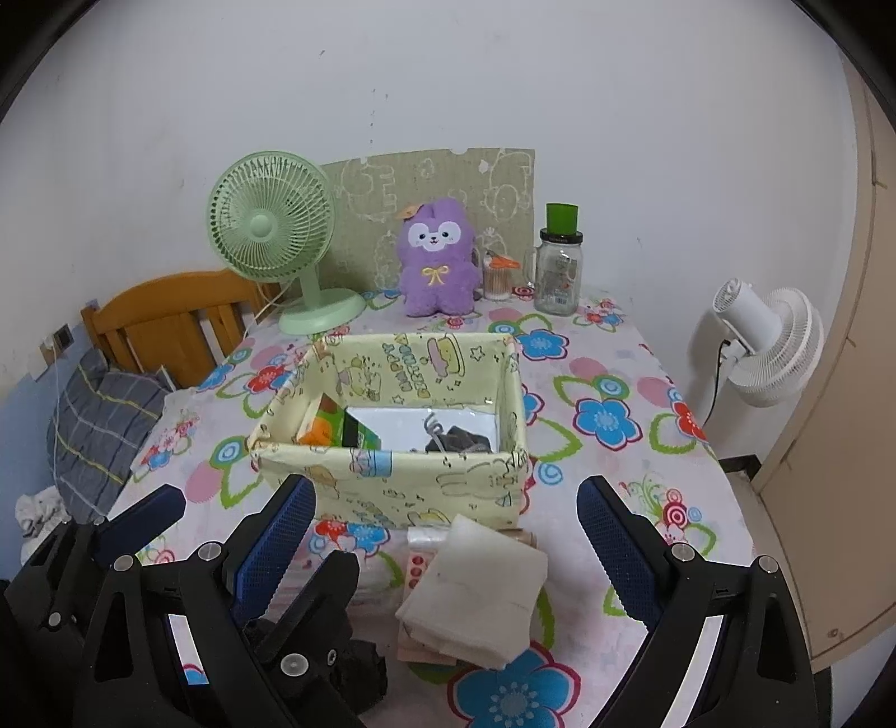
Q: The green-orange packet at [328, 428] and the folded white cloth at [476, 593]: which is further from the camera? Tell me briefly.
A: The green-orange packet lies farther out.
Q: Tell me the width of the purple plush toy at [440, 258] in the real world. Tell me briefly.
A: The purple plush toy at [440, 258]: about 0.124m.
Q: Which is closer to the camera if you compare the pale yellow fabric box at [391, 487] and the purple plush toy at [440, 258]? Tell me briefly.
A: That would be the pale yellow fabric box.
